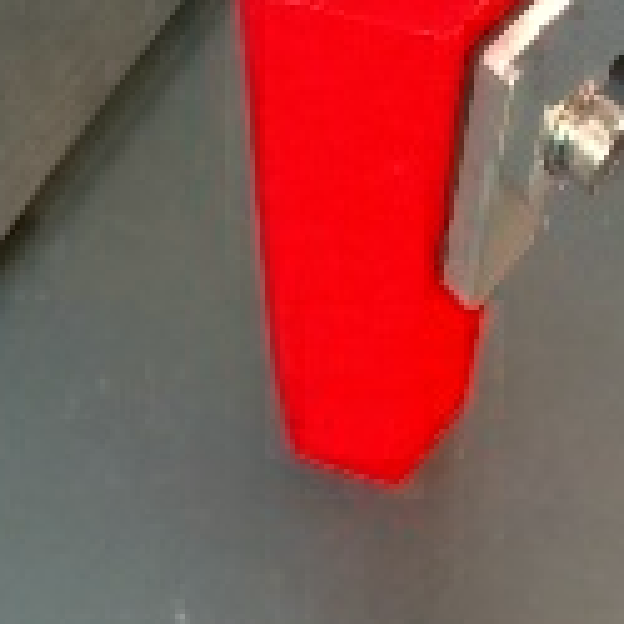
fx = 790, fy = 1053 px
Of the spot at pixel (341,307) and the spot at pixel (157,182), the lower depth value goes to the spot at pixel (341,307).
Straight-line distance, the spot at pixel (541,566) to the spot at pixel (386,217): 3.0 inches.
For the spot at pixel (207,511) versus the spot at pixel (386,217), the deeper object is the spot at pixel (207,511).
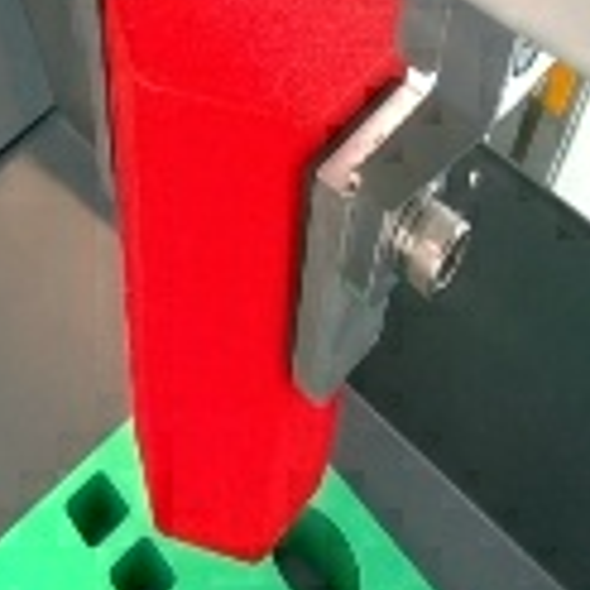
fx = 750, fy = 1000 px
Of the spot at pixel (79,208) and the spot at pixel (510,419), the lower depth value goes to the spot at pixel (510,419).
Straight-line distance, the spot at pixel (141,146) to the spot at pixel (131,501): 11.6 inches.
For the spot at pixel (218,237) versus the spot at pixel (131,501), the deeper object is the spot at pixel (131,501).
